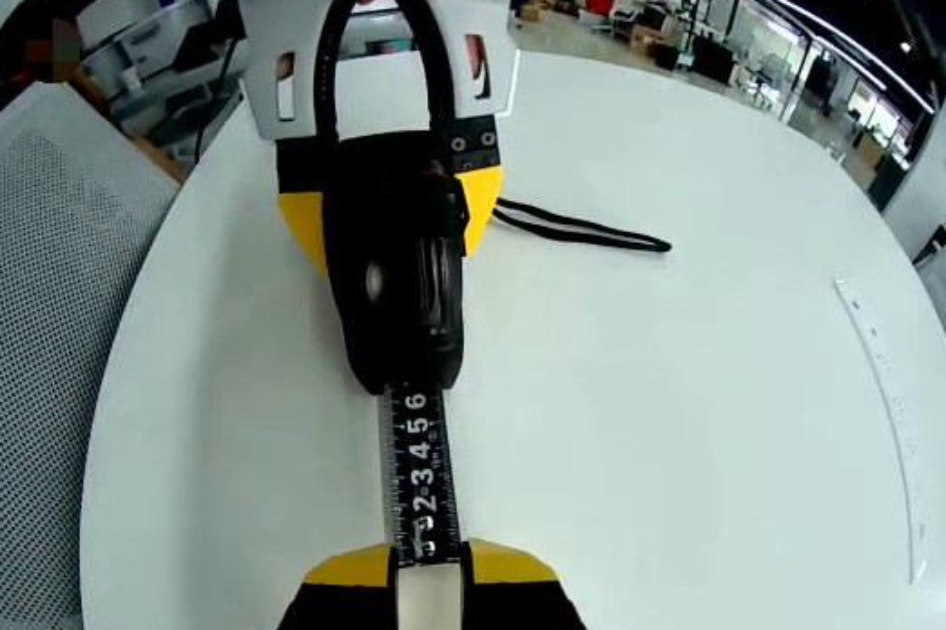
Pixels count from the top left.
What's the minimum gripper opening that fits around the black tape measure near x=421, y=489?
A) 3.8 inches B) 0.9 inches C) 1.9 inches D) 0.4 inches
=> B) 0.9 inches
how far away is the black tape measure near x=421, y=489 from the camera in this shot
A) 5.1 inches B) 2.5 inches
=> A) 5.1 inches
